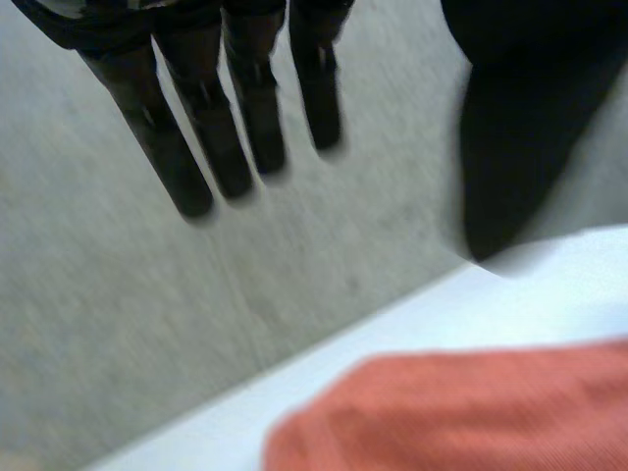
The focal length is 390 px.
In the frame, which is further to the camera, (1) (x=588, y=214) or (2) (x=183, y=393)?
(1) (x=588, y=214)

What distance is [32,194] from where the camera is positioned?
52.4 centimetres

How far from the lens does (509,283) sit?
0.628 metres

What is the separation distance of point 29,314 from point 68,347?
0.066 metres

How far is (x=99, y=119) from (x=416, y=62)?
0.664 meters

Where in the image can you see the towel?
(470, 412)

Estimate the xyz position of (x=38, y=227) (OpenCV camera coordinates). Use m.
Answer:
(-0.379, -0.016, 0.524)

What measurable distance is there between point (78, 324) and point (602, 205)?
1357mm

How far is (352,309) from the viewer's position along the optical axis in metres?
0.726

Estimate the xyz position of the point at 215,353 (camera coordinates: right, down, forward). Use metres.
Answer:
(-0.158, 0.182, 0.609)

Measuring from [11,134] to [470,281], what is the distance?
2.526ft

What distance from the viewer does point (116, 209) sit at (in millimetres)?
568

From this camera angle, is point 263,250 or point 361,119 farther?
point 361,119

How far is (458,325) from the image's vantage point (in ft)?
1.754

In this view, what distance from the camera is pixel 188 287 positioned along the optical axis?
602 mm

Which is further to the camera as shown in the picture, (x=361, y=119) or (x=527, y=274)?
(x=361, y=119)

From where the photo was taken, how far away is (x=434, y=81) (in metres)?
0.884

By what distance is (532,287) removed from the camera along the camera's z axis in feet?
1.875
